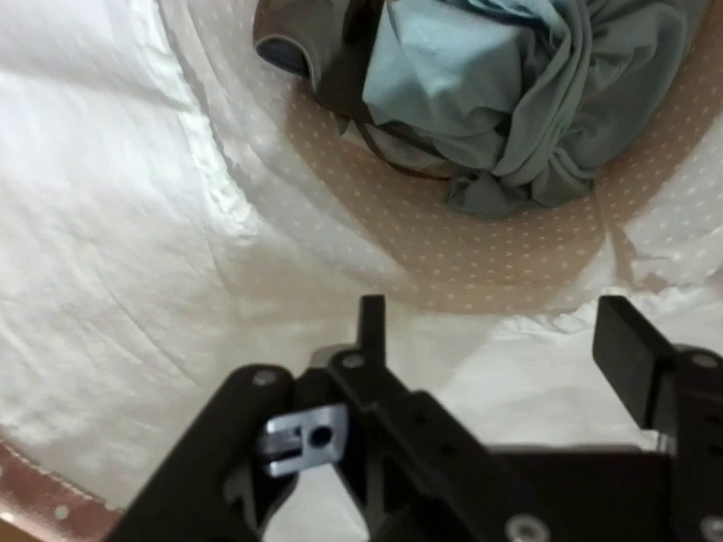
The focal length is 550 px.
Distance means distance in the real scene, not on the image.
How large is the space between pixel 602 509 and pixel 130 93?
0.261 m

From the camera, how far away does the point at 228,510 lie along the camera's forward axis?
84 millimetres

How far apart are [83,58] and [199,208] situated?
92 mm

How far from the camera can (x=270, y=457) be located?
112 mm

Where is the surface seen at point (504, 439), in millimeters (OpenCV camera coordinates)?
(69, 81, 262)

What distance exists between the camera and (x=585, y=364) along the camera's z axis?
0.295 meters

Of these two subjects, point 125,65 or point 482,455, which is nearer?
point 482,455

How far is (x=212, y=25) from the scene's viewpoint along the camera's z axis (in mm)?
346

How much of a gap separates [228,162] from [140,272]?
0.102 meters

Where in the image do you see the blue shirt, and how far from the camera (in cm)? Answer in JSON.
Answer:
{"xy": [453, 80], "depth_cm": 37.6}

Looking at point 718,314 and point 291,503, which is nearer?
point 291,503

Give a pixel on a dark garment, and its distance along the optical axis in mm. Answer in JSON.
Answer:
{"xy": [325, 44], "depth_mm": 411}

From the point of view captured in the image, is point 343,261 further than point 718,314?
Yes

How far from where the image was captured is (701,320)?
0.285 meters

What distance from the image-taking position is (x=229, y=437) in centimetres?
9.7

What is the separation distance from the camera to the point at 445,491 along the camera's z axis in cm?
7.6

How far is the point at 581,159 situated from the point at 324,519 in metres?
0.336

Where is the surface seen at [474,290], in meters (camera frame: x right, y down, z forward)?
(0.080, 0.014, 0.389)

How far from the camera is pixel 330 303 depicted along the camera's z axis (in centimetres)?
33.2
